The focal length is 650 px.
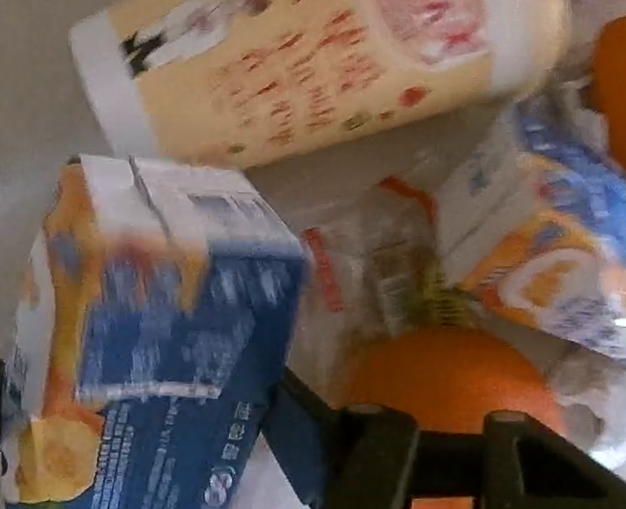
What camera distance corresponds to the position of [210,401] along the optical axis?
0.118 metres

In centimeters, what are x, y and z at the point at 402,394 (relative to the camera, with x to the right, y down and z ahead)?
(2.5, 3.7, 17.3)

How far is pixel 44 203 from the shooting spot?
0.192 m

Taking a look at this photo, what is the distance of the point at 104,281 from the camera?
0.103 metres

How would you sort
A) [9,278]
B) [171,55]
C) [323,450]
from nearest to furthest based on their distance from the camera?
[323,450] → [171,55] → [9,278]

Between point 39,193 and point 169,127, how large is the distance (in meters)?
0.062

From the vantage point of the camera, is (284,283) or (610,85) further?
(610,85)

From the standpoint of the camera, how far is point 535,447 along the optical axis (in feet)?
0.294

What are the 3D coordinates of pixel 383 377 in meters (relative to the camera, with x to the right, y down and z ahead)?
(0.020, 0.033, 0.177)

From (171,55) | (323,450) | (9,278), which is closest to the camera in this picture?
(323,450)

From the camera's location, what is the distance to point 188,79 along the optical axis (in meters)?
0.153

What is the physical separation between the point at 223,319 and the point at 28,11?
141 mm

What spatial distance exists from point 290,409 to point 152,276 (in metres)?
0.034

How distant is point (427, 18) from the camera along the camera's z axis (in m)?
0.153

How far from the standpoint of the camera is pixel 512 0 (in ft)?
0.512

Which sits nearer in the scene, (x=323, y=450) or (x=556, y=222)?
(x=323, y=450)

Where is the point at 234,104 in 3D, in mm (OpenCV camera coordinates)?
(-19, -37, 157)

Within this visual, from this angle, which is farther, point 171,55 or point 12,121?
point 12,121

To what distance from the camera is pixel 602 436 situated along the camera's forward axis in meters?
0.205

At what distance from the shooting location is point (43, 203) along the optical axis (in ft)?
0.628

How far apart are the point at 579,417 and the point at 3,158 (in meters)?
0.210

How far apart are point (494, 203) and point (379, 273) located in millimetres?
47

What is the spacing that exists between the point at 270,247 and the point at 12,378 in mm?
55
